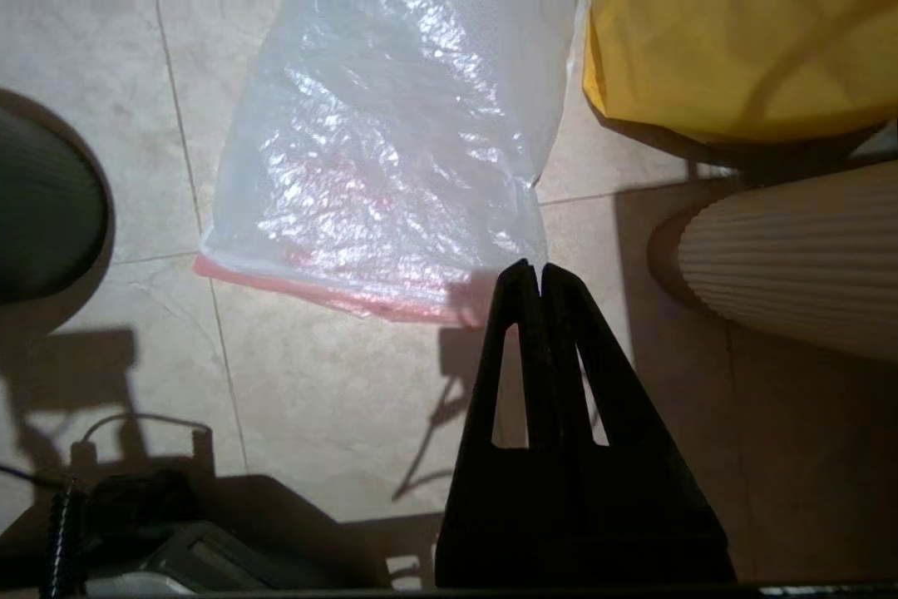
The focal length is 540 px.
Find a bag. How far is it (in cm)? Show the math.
Location: (396, 121)
Edge pixels: (230, 129), (542, 166)
Apparent size = sqrt((542 - 230)**2 + (166 - 129)**2) = 314 px
Actual size ~ 32.9 cm
Depth = focal length * actual size / apparent size = 540 * 32.9 / 314 = 56.6 cm
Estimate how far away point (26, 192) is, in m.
0.469
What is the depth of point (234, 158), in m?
0.563
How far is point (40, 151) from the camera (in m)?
0.508
